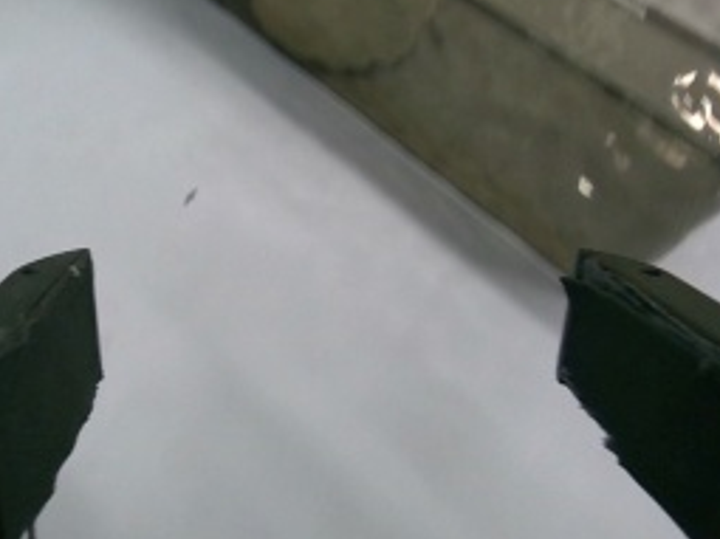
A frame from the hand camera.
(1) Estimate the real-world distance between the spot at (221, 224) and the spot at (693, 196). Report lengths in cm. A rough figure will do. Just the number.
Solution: 14
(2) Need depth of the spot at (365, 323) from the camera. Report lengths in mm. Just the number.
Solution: 207
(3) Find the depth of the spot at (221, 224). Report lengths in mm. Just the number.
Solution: 216
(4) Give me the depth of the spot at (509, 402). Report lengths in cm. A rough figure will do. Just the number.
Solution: 20
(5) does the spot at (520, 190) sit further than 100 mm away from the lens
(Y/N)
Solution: Y
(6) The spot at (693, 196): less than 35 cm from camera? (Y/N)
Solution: Y
